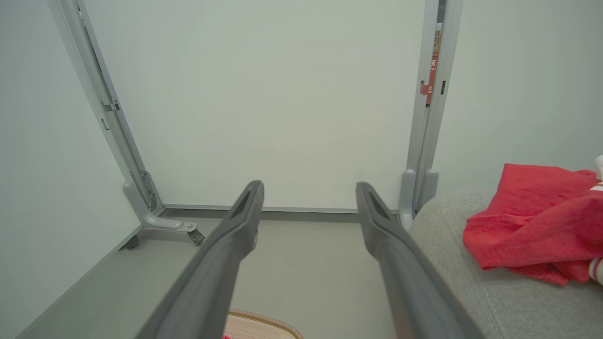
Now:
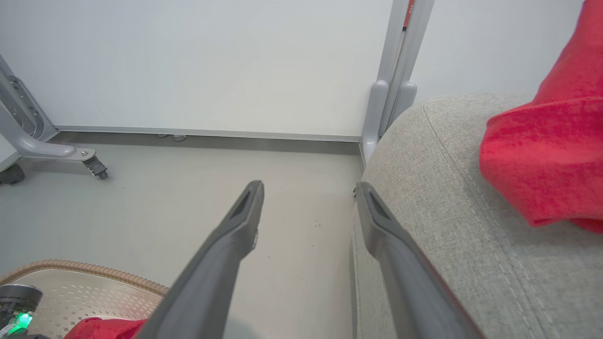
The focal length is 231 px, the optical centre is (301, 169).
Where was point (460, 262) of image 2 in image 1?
[460, 291]
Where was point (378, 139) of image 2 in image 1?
[412, 214]
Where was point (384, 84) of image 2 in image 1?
[412, 172]
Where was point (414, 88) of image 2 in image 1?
[436, 174]
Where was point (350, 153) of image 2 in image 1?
hidden
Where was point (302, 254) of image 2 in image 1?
[361, 309]
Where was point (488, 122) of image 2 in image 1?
[466, 220]
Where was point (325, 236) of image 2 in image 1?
[378, 295]
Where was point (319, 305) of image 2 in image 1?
out of view
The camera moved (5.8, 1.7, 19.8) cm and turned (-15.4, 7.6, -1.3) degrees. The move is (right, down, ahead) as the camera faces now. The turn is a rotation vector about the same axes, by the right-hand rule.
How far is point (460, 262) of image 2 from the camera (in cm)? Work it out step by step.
Match in image 1: (460, 291)
Lens distortion: small
Corrected for the turn = (460, 291) rotated by (15.4, -7.6, 1.3) degrees = (405, 217)
Disparity in x = 405 - 460 = -55 px
Pixels from centre = 405 - 301 = 104 px
Depth = (focal length * move right - pixels from centre * move ahead) / disparity = (231 * 5.8 - 104 * 19.8) / (-55) = (1339.8 - 2059.2) / (-55) = -719.4 / (-55) = 13.1 cm
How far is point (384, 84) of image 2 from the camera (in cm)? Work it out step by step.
Match in image 1: (412, 172)
Lens distortion: small
Corrected for the turn = (412, 172) rotated by (15.4, -7.6, 1.3) degrees = (380, 112)
Disparity in y = 112 - 84 = 28 px
Pixels from centre = 112 - 169 = -57 px
Depth = (focal length * move down - pixels from centre * move ahead) / disparity = (231 * 1.7 - (-57) * 19.8) / 28 = (392.7 - (-1128.6)) / 28 = 1521.3 / 28 = 54.3 cm
